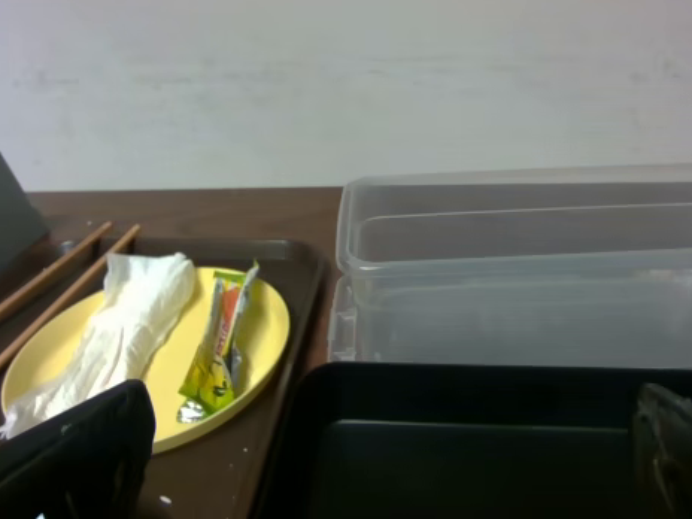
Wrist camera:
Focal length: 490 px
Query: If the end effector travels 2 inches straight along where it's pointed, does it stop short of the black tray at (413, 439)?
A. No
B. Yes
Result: B
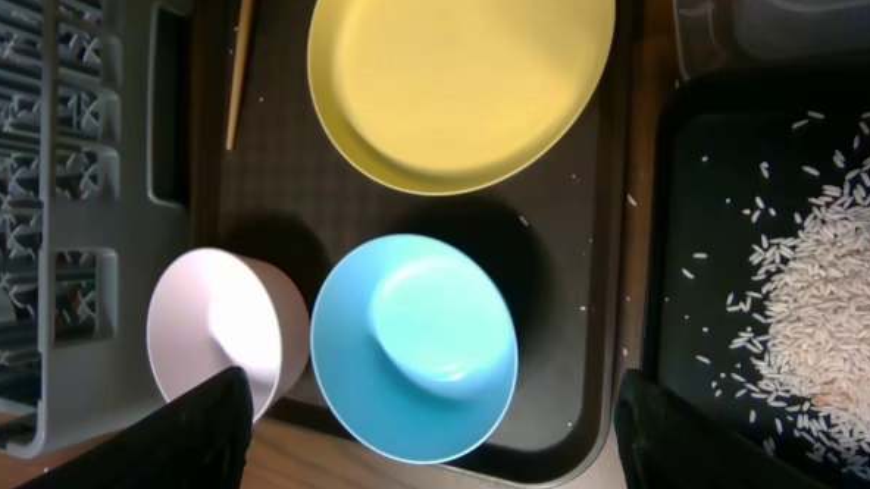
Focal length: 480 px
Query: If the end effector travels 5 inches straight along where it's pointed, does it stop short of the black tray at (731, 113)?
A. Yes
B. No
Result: A
